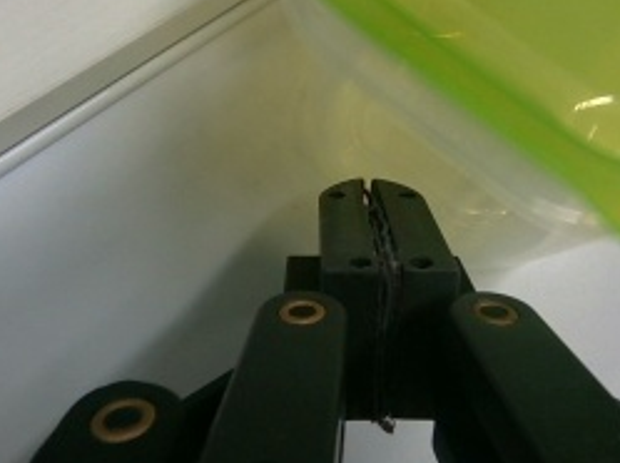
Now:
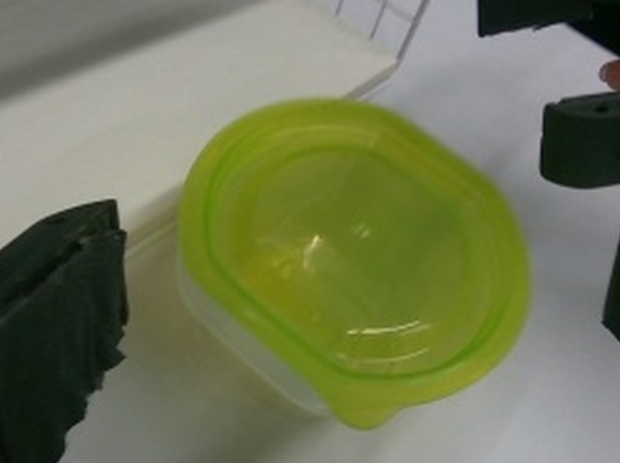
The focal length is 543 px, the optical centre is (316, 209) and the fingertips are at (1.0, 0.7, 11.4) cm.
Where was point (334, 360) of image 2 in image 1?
[589, 143]
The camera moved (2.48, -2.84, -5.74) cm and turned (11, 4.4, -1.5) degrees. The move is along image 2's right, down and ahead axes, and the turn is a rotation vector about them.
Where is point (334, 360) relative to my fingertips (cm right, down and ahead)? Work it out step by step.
Same point in image 1: (589, 143)
Lens distortion: small
Corrected for the turn = (589, 143) rotated by (-11, -4.4, 1.5) degrees = (538, 255)
Parallax in x = 538 - 334 = 204 px
Pixels from centre = 538 - 316 = 222 px
Depth = (focal length * move right - pixels from centre * move ahead) / parallax = (543 * 2.48 - 222 * (-5.74)) / 204 = (1346.64 - (-1274.28)) / 204 = 2620.92 / 204 = 12.8 cm
Right of the camera = (x - centre x) * depth / focal length = (334 - 316) * 12.8 / 543 = 0.4 cm
Down from the camera = (y - centre y) * depth / focal length = (360 - 209) * 12.8 / 543 = 3.6 cm
From the fingertips = (right, down, depth) - fingertips = (0.4, 3.6, 12.8) - (1.0, 0.7, 11.4) = (-0.6, 2.9, 1.4) cm
Would closing now pinch that exact spot? no
